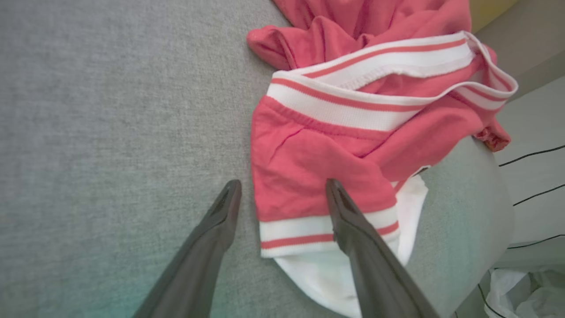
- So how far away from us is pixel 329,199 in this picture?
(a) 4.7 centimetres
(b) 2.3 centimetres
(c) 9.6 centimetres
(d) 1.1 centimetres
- (c) 9.6 centimetres
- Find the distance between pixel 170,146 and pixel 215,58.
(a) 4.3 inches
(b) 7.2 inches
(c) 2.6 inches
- (c) 2.6 inches
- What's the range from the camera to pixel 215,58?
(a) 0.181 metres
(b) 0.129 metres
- (b) 0.129 metres
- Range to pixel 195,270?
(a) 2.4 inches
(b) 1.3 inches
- (a) 2.4 inches
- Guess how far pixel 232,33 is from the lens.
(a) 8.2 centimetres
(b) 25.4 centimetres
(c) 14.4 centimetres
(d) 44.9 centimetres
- (c) 14.4 centimetres
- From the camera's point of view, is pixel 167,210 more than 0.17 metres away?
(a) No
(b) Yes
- (a) No
